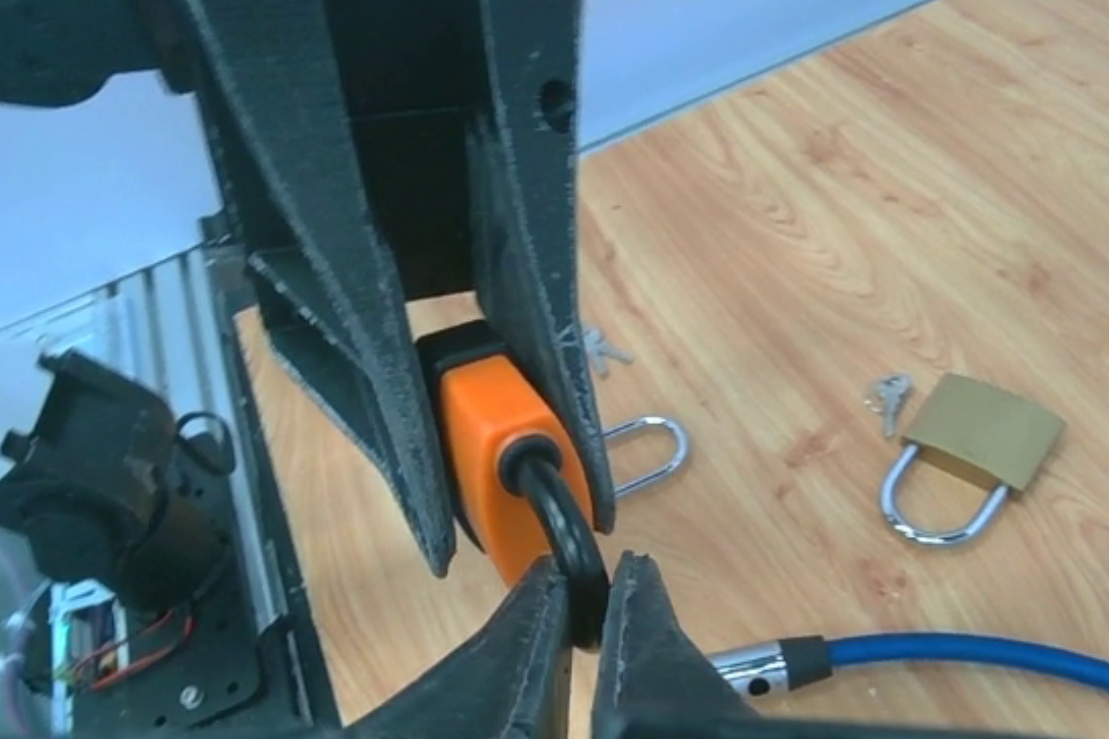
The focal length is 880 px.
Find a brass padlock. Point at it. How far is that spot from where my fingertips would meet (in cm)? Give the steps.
Where the fingertips would meet: at (578, 579), depth ≈ 14.9 cm
Brass padlock: at (985, 432), depth ≈ 45.0 cm
Ahead = object depth − fingertip depth = 45.0 − 14.9 = 30.1 cm
Right of the fingertips ≈ 19.8 cm
Down from the fingertips ≈ -3.9 cm
Straight-line distance = √(ahead² + right² + down²) = √(30.1² + 19.8² + (-3.9)²) = 36.2 cm
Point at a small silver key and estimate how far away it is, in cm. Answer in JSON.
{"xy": [890, 391], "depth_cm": 48.7}
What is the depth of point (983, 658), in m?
0.391
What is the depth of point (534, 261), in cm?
16.2
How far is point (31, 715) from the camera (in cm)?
47.5
